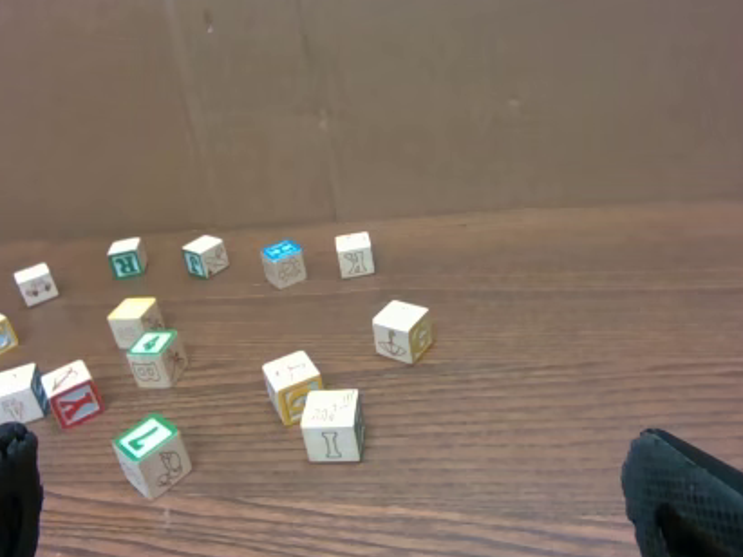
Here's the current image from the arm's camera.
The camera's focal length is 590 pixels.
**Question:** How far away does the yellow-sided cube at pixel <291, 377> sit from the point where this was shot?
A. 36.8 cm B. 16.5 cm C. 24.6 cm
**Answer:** A

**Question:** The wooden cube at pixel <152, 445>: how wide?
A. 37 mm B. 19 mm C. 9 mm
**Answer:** A

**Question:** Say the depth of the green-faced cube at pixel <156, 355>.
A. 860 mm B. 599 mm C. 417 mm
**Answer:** C

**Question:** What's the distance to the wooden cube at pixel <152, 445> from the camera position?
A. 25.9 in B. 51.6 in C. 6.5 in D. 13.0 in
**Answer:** D

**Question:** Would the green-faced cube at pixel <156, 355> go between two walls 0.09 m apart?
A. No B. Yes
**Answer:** B

